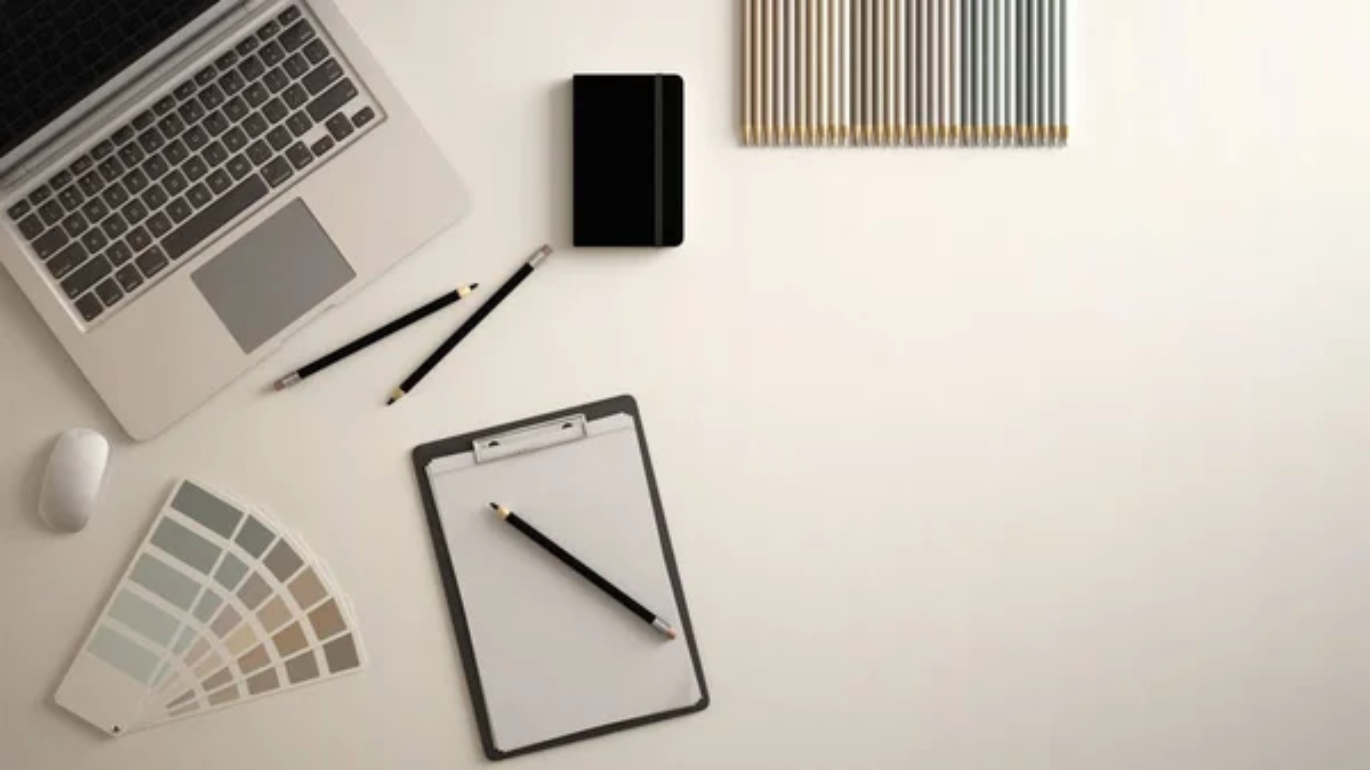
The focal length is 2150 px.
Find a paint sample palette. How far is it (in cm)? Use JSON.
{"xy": [211, 620], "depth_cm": 171.8}
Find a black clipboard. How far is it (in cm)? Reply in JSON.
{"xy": [455, 588], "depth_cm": 172.1}
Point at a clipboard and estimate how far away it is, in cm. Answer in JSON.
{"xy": [546, 606], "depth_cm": 172.0}
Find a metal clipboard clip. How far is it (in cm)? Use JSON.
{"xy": [530, 439], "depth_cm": 172.2}
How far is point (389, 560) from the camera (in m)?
1.727
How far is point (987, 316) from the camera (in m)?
1.741
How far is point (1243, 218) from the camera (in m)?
1.752
